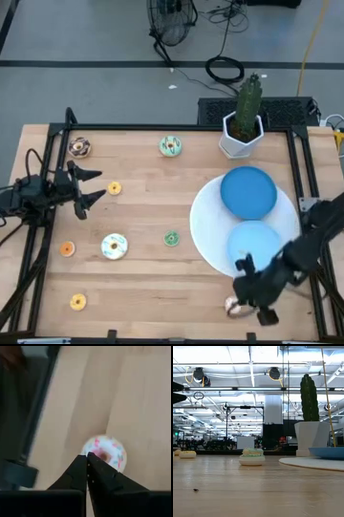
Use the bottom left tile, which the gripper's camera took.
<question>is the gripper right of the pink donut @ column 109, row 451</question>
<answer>no</answer>
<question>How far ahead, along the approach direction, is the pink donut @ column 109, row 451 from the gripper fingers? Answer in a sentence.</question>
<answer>Moving straight along its axis, the tool tip reaches the level of the pink donut @ column 109, row 451 after 3.4 cm.</answer>
